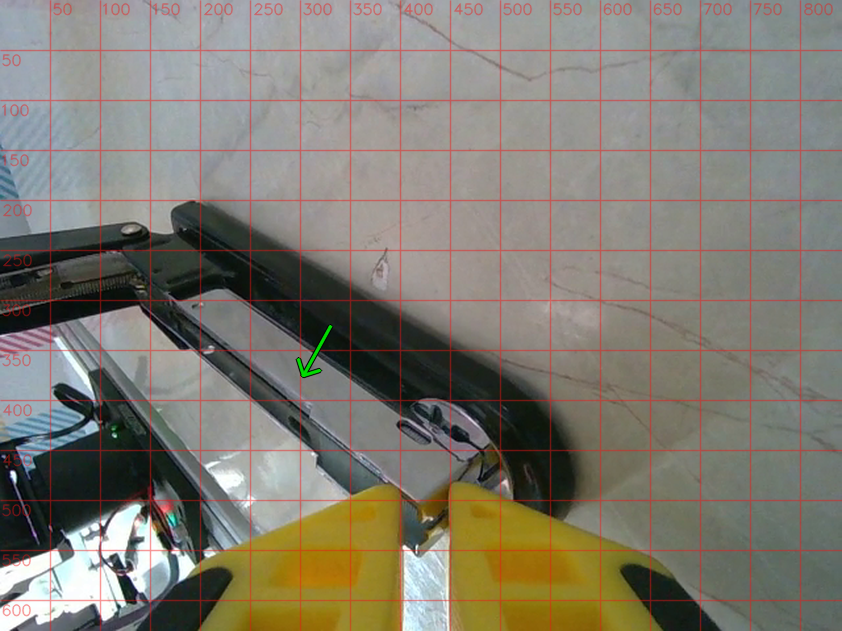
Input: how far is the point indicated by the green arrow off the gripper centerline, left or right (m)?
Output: left: 0.027
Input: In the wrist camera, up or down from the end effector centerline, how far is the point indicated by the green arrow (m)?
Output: up: 0.009
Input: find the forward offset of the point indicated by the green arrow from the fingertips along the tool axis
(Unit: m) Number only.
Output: 0.031
